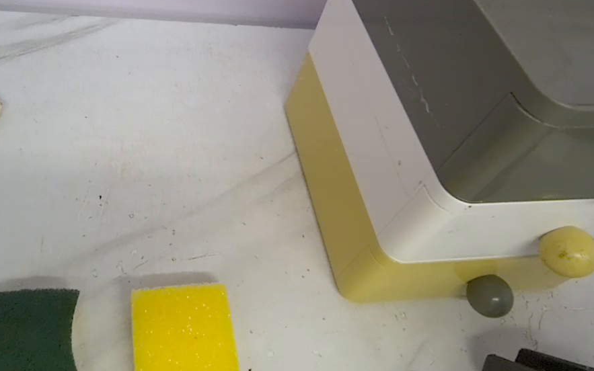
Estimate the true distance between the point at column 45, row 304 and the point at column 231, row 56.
30.9 centimetres.
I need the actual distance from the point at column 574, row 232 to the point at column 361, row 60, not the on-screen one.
15.6 centimetres.
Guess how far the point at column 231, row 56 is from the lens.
48.8 centimetres.
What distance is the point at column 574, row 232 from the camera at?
31.6 centimetres.
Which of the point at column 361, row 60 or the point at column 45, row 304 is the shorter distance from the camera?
The point at column 45, row 304.
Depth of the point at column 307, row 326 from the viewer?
36.2 centimetres.
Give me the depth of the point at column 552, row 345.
42.4 centimetres.
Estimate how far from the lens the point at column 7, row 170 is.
33.7 centimetres.
